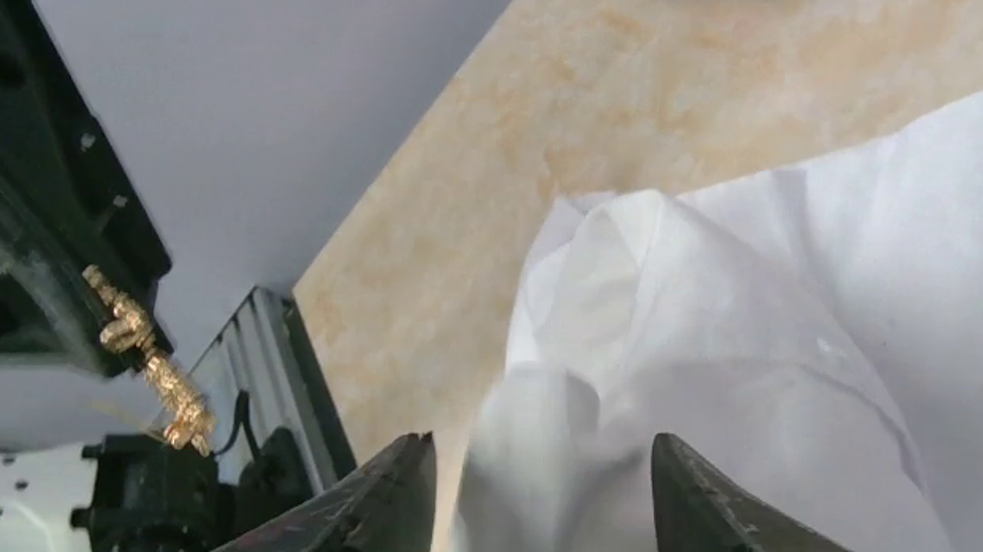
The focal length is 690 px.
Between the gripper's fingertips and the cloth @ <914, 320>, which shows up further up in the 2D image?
In the 2D image, the cloth @ <914, 320> appears further up.

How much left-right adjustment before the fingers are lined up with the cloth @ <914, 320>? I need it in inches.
6.4 inches right to line up with the cloth @ <914, 320>.

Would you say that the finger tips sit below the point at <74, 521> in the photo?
No.

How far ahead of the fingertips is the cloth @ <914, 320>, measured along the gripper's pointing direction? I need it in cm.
About 12.4 centimeters.

